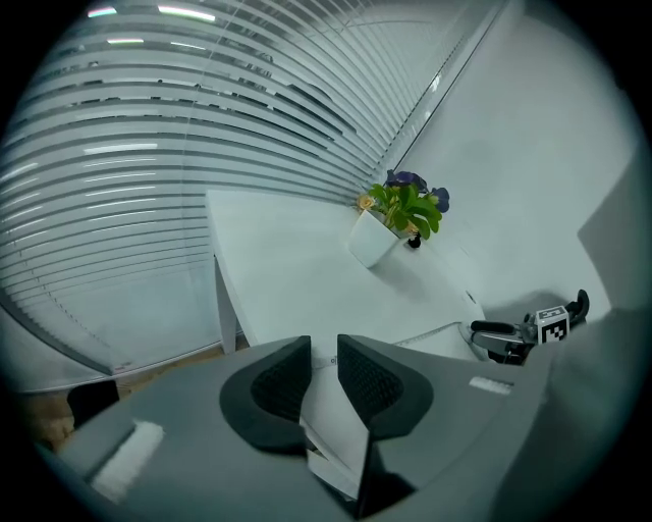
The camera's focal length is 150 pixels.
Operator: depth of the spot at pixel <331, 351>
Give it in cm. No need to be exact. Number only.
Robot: 11
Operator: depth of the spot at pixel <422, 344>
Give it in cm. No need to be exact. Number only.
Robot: 16
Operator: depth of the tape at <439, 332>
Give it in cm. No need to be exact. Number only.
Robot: 20
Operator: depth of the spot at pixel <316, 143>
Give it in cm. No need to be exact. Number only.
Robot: 27
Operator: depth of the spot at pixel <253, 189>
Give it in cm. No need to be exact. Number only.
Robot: 26
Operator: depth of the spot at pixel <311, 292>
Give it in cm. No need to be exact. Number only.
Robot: 15
